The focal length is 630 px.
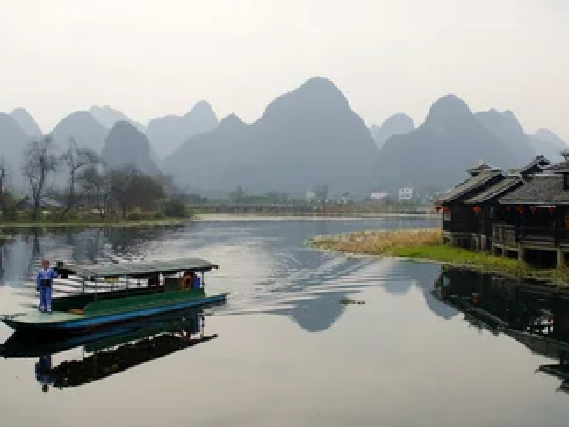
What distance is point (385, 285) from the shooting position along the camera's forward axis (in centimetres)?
3616

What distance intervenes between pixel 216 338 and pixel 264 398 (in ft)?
23.6

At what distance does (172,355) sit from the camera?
21060mm

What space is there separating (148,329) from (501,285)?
2038cm

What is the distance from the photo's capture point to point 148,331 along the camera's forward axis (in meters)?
24.9

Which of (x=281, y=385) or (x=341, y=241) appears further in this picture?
(x=341, y=241)

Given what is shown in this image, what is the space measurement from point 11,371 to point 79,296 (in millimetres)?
5126

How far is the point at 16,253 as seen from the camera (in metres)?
53.3

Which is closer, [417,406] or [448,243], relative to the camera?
[417,406]

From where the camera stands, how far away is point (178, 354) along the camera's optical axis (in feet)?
69.9

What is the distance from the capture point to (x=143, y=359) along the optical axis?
813 inches

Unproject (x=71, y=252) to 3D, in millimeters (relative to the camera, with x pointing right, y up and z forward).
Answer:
(-18309, -3329, 54506)

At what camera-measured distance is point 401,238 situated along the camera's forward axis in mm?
57150

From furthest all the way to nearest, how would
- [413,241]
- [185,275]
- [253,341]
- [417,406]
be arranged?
[413,241]
[185,275]
[253,341]
[417,406]

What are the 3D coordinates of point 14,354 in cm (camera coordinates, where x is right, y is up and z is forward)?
(-883, -461, 2085)

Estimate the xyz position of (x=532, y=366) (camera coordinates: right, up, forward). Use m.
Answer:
(7.74, -4.76, 19.73)

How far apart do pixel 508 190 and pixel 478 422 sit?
32.1 meters

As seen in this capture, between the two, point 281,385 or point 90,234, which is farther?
point 90,234

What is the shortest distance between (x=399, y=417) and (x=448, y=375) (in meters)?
4.09

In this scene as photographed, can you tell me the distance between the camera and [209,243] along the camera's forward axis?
216ft

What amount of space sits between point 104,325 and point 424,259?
1141 inches

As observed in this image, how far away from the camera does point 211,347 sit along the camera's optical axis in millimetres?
22225

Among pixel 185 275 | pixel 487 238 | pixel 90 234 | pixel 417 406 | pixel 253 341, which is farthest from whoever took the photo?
pixel 90 234
